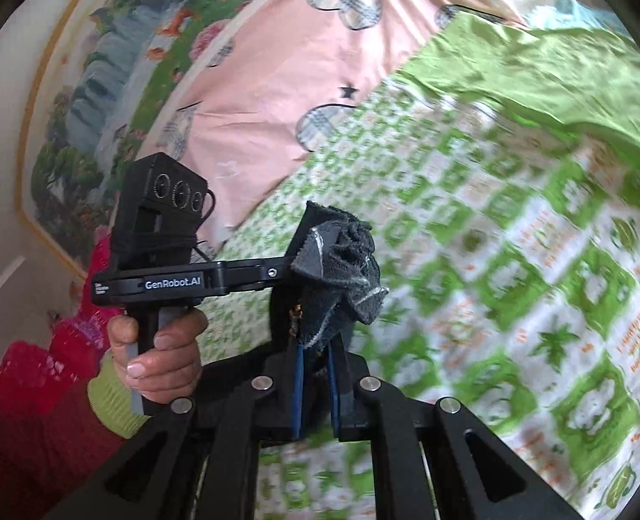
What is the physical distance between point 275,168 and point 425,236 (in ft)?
1.619

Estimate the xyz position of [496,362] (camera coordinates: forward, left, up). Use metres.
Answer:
(0.109, -0.095, -0.054)

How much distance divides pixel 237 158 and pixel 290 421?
2.140 feet

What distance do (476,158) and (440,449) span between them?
0.871 ft

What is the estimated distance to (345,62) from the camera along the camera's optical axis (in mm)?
493

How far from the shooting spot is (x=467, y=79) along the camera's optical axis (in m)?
0.319

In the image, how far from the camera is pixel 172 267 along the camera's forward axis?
12.0cm

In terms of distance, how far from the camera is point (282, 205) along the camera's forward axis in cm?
59.0

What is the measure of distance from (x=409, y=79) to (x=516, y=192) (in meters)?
0.432

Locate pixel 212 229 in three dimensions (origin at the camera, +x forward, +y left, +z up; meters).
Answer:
(0.705, 0.308, 0.089)

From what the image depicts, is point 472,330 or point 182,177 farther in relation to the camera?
point 182,177

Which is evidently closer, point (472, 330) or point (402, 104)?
point (472, 330)

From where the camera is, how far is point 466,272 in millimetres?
159

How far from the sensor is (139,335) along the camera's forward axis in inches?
5.75

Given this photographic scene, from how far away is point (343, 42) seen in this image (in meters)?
0.469

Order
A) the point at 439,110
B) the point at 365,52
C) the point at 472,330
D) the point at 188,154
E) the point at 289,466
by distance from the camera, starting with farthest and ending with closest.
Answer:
1. the point at 188,154
2. the point at 365,52
3. the point at 439,110
4. the point at 289,466
5. the point at 472,330

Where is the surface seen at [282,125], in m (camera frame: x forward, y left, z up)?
(0.571, 0.089, 0.325)

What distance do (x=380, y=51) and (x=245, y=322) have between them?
67.1 centimetres

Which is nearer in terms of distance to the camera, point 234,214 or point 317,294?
point 317,294

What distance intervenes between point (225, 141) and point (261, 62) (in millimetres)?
231

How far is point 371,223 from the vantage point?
319 mm

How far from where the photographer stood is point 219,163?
0.609 meters

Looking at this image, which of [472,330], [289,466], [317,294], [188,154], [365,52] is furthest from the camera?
[188,154]
